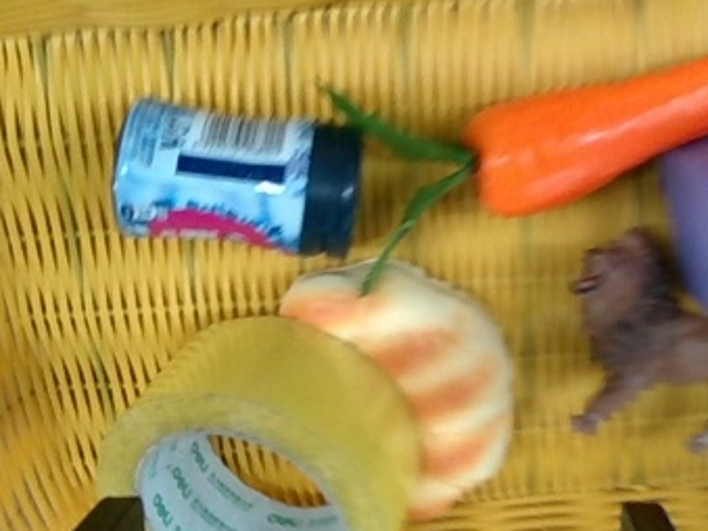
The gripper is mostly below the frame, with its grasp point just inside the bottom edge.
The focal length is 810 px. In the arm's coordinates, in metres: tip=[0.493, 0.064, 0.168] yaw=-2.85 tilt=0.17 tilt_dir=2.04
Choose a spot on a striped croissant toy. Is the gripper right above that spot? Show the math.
Striped croissant toy: pixel (422, 371)
Spot straight below the gripper: (398, 276)
Error right in the image ≈ 0.009 m
Error up in the image ≈ -0.031 m
Image right, in the arm's axes = (cos(yaw), sin(yaw)) = (cos(-2.85), sin(-2.85)) = (-0.958, -0.287)
Image up, in the arm's axes = (-sin(yaw), cos(yaw)) = (0.287, -0.958)
Move = error right × image right + error up × image up = 0.009 × (-0.958, -0.287) + (-0.031) × (0.287, -0.958) = (-0.018, 0.027) m
Target = tip + move = (0.493, 0.064) + (-0.018, 0.027) = (0.475, 0.091) m
Distance to move = √((-0.018)² + 0.027²) = 0.032 m
Lined up (within 0.02 m)? 0.032 ≥ 0.02, so no
